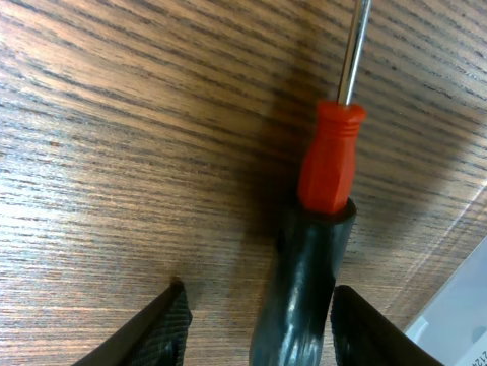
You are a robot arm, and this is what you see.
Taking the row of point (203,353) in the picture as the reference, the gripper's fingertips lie above it.
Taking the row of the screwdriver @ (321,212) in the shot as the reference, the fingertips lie below it.
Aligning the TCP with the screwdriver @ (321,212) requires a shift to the right.
